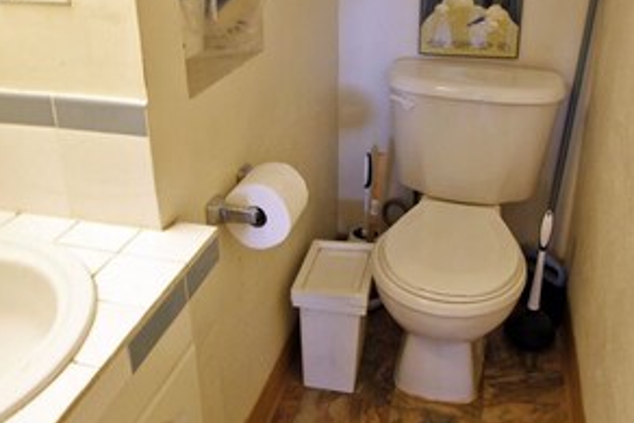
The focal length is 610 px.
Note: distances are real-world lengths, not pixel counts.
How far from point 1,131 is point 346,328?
3.22ft

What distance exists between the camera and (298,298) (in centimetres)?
162

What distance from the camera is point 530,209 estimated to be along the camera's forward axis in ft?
6.71

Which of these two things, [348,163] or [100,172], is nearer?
[100,172]

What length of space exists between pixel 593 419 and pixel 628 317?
39cm

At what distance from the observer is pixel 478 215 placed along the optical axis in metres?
1.74

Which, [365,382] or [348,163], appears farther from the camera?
[348,163]

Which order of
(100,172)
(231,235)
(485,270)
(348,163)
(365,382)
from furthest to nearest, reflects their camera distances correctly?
1. (348,163)
2. (365,382)
3. (485,270)
4. (231,235)
5. (100,172)

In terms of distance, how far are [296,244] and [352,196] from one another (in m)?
0.53

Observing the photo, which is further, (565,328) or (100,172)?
(565,328)

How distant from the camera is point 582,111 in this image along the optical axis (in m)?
1.82

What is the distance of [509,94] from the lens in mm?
1618

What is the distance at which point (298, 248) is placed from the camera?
5.79 ft

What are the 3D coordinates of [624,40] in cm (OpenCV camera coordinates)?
(73, -40, 134)

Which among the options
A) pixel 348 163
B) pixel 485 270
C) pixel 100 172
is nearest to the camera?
pixel 100 172

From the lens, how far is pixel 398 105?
1761mm

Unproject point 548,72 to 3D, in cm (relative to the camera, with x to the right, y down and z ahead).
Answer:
(69, -42, 173)

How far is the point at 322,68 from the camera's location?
179 centimetres

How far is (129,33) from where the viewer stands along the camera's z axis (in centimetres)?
85

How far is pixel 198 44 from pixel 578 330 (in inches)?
49.9

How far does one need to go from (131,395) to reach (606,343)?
3.27 feet

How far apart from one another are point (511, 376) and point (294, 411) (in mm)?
633

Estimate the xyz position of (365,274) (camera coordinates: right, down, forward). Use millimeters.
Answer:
(141, 165, 1696)
